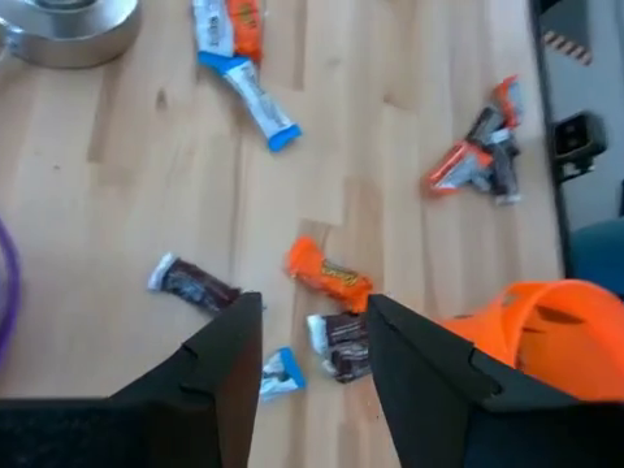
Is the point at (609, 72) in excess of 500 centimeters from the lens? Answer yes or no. no
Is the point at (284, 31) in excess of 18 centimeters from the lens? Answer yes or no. yes
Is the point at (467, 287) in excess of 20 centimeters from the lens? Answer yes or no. yes
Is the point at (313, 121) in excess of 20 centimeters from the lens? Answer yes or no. yes
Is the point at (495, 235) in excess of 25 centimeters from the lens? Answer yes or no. yes
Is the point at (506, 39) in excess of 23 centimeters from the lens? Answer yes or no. yes
